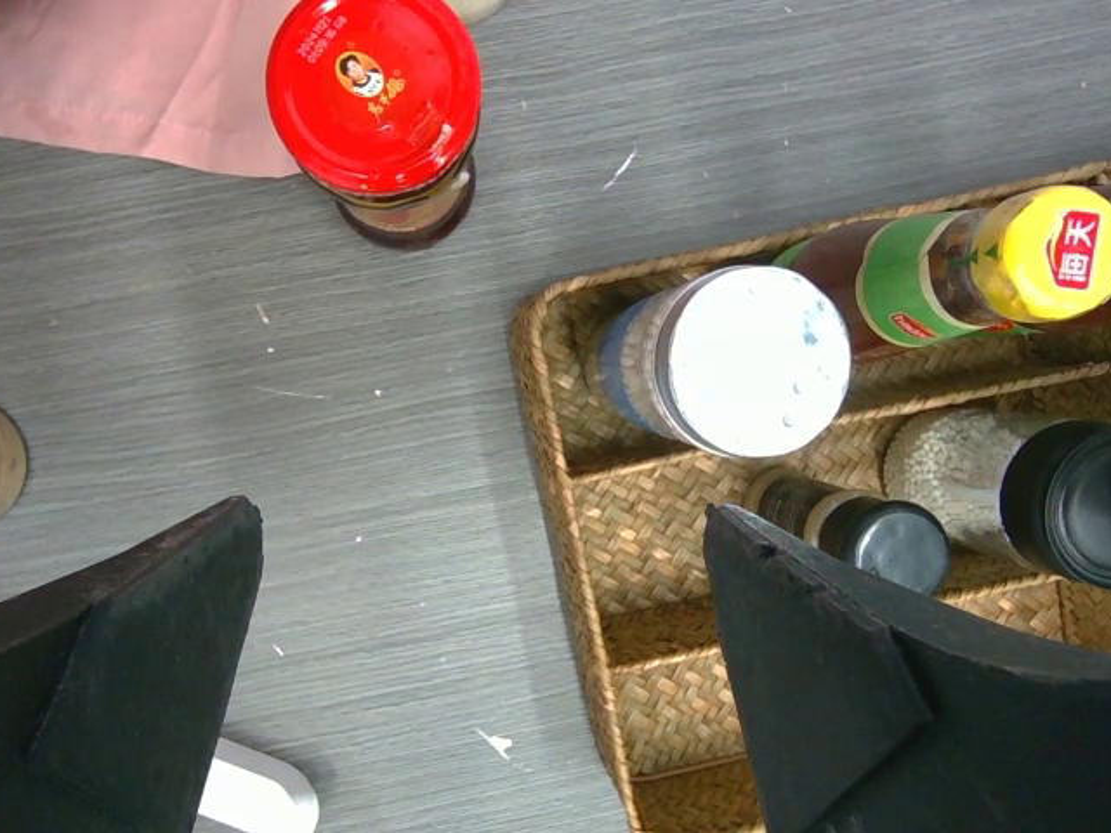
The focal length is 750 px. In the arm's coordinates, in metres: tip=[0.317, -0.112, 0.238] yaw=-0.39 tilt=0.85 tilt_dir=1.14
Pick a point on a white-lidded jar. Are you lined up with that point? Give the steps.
White-lidded jar: pixel (721, 363)
Where the gripper would land if lowered vertically: (467, 448)
Gap right in the image: about 0.073 m
Gap up in the image: about 0.033 m
Image right, in the arm's axes = (cos(yaw), sin(yaw)) = (cos(-0.39), sin(-0.39)) = (0.925, -0.380)
Image up, in the arm's axes = (-sin(yaw), cos(yaw)) = (0.380, 0.925)
Move = gap right * image right + gap up * image up = 0.073 * (0.925, -0.380) + 0.033 * (0.380, 0.925) = (0.080, 0.003) m
Goal = tip + move = (0.317, -0.112) + (0.080, 0.003) = (0.397, -0.109) m
Length of the move = sqrt(0.080^2 + 0.003^2) = 0.080 m
Lined up (within 0.02 m)? 0.080 >= 0.02, so no
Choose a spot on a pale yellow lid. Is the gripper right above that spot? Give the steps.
Pale yellow lid: pixel (1047, 268)
Where the gripper would land if lowered vertically: (467, 448)
Gap right in the image: about 0.139 m
Gap up in the image: about 0.054 m
Image right, in the arm's axes = (cos(yaw), sin(yaw)) = (cos(-0.39), sin(-0.39)) = (0.925, -0.380)
Image up, in the arm's axes = (-sin(yaw), cos(yaw)) = (0.380, 0.925)
Move = gap right * image right + gap up * image up = 0.139 * (0.925, -0.380) + 0.054 * (0.380, 0.925) = (0.149, -0.003) m
Goal = tip + move = (0.317, -0.112) + (0.149, -0.003) = (0.466, -0.115) m
Length of the move = sqrt(0.149^2 + (-0.003)^2) = 0.149 m
Lined up (within 0.02 m)? 0.149 >= 0.02, so no
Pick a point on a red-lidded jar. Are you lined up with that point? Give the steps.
Red-lidded jar: pixel (372, 59)
Where the gripper would land if lowered vertically: (467, 448)
Gap right in the image: about -0.030 m
Gap up in the image: about 0.125 m
Image right, in the arm's axes = (cos(yaw), sin(yaw)) = (cos(-0.39), sin(-0.39)) = (0.925, -0.380)
Image up, in the arm's axes = (-sin(yaw), cos(yaw)) = (0.380, 0.925)
Move = gap right * image right + gap up * image up = -0.030 * (0.925, -0.380) + 0.125 * (0.380, 0.925) = (0.020, 0.127) m
Goal = tip + move = (0.317, -0.112) + (0.020, 0.127) = (0.337, 0.015) m
Length of the move = sqrt(0.020^2 + 0.127^2) = 0.129 m
Lined up (within 0.02 m)? 0.129 >= 0.02, so no
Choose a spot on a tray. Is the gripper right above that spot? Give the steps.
Tray: pixel (632, 642)
Where the gripper would land if lowered vertically: (467, 448)
Gap right in the image: about 0.075 m
Gap up in the image: about -0.087 m
Image right, in the arm's axes = (cos(yaw), sin(yaw)) = (cos(-0.39), sin(-0.39)) = (0.925, -0.380)
Image up, in the arm's axes = (-sin(yaw), cos(yaw)) = (0.380, 0.925)
Move = gap right * image right + gap up * image up = 0.075 * (0.925, -0.380) + (-0.087) * (0.380, 0.925) = (0.036, -0.109) m
Goal = tip + move = (0.317, -0.112) + (0.036, -0.109) = (0.353, -0.221) m
Length of the move = sqrt(0.036^2 + (-0.109)^2) = 0.115 m
Lined up (within 0.02 m)? 0.115 >= 0.02, so no
